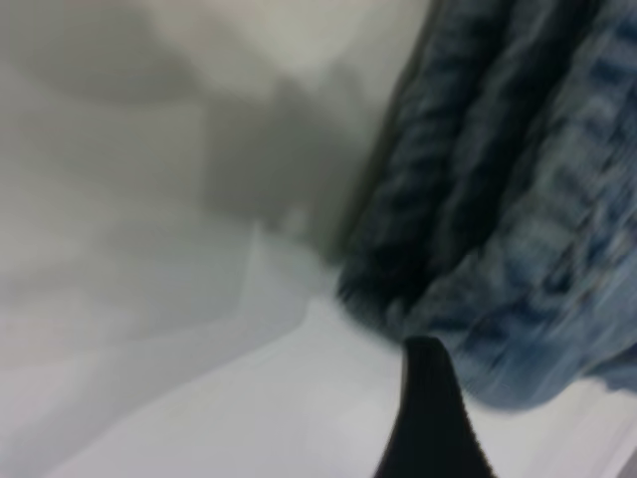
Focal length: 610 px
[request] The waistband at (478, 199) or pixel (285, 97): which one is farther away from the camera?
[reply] The waistband at (478, 199).
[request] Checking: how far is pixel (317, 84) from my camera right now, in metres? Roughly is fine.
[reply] 0.13 m.
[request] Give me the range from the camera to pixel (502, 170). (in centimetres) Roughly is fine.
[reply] 14 cm.
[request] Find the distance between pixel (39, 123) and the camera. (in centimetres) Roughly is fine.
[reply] 9 cm.
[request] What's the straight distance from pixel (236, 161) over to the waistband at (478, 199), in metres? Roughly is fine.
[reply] 0.06 m.
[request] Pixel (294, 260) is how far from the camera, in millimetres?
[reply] 148 mm.
